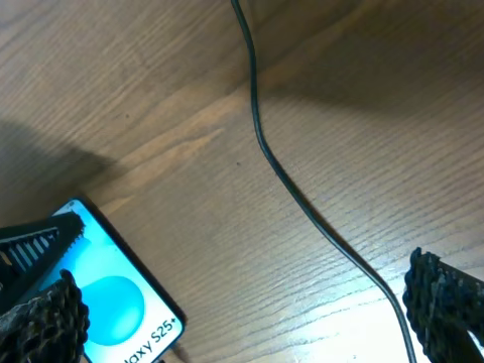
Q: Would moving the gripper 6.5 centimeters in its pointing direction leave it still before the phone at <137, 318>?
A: Yes
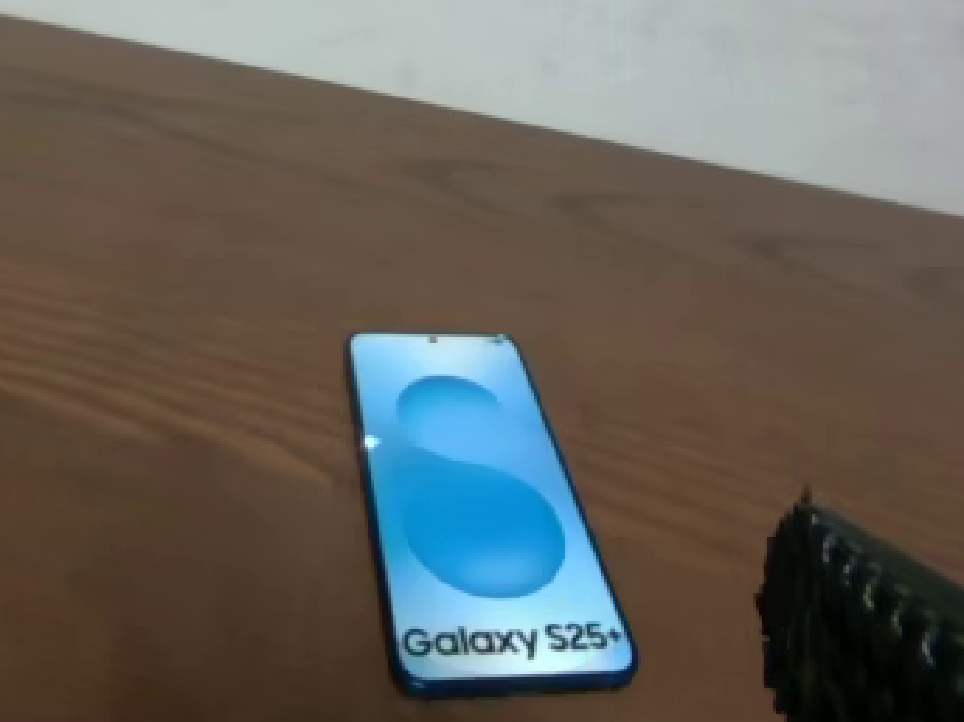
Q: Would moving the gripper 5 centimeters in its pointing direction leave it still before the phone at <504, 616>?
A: Yes
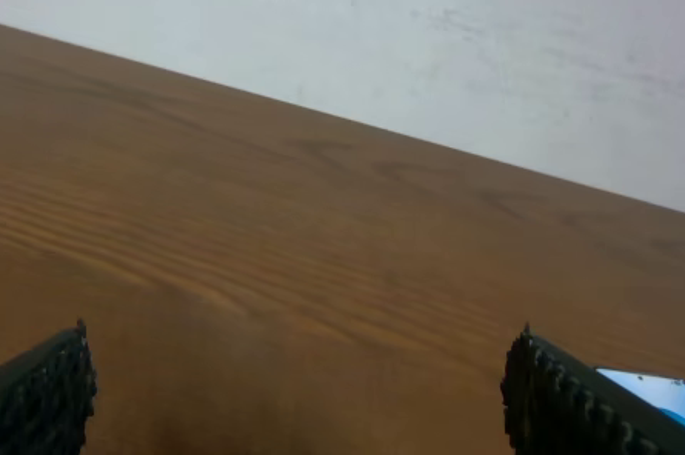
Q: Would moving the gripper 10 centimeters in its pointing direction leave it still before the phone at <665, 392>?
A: Yes
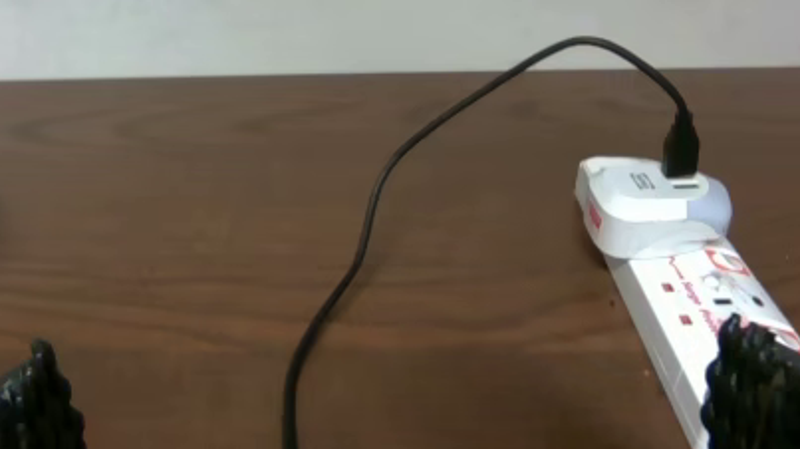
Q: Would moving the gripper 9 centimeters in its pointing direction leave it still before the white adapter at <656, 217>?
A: Yes
